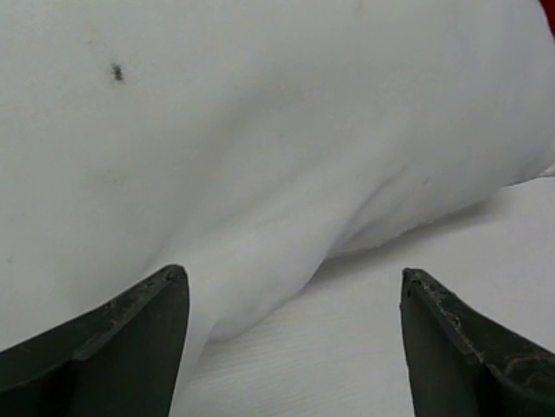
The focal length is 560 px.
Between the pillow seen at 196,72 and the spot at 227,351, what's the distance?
8.5 inches.

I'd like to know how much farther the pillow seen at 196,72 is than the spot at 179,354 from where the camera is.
1.5 inches.

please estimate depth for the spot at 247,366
13.9 inches.

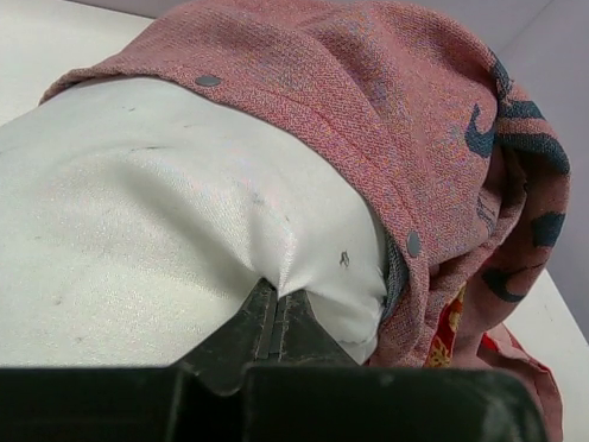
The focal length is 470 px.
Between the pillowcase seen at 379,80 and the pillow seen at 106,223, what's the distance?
6.0 inches.

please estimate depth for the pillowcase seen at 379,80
9.2 inches.

